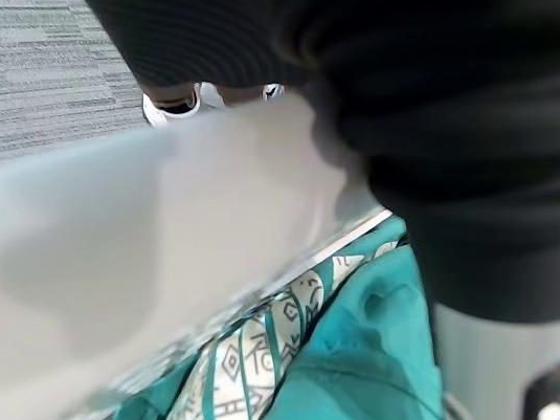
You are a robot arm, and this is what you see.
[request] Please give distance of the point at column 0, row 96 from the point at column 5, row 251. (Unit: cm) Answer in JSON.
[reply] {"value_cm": 72.8}
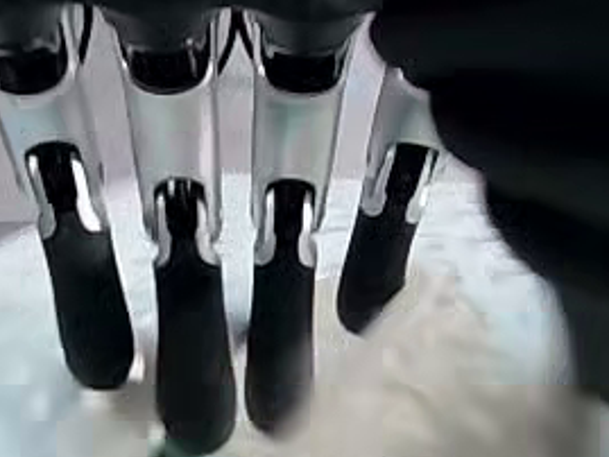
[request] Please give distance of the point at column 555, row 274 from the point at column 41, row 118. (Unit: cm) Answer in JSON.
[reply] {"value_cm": 8.8}
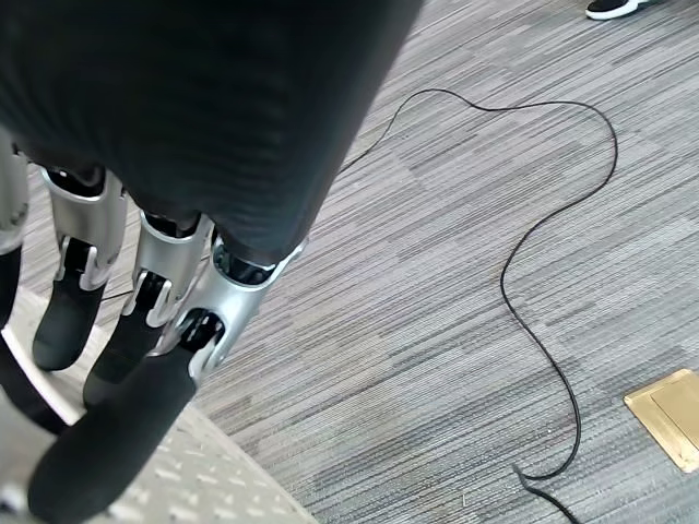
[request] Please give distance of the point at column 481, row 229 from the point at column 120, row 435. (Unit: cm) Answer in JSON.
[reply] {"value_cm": 83.5}
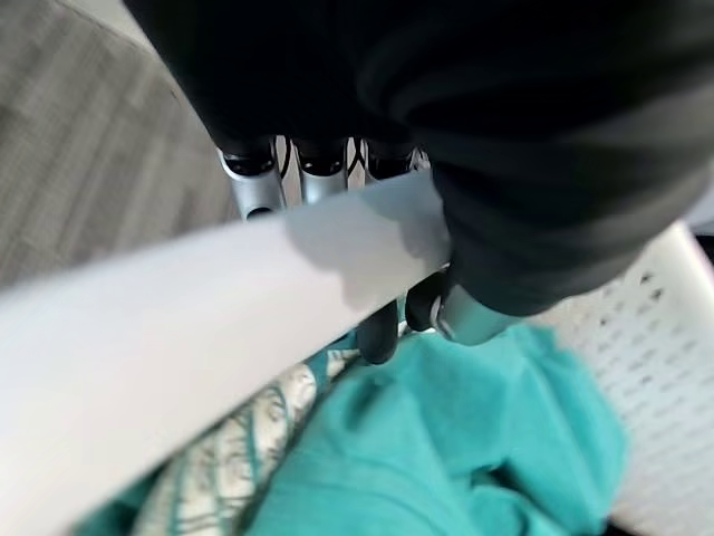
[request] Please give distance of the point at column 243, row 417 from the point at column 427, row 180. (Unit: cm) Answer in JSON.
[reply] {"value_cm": 9.0}
